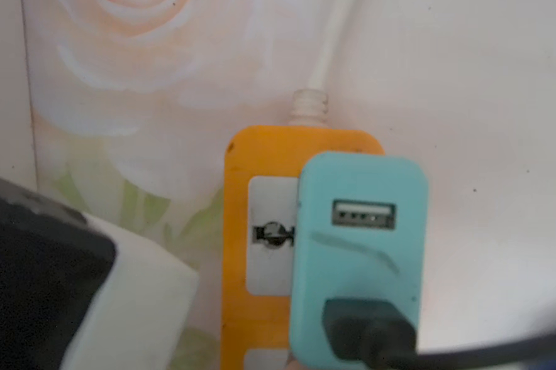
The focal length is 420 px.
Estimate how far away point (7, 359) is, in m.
0.08
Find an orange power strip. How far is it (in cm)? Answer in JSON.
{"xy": [268, 151], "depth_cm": 13.3}
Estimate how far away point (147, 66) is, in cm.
16.3
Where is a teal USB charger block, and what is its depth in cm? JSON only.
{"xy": [364, 196], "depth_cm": 9.3}
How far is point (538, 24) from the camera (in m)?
0.16
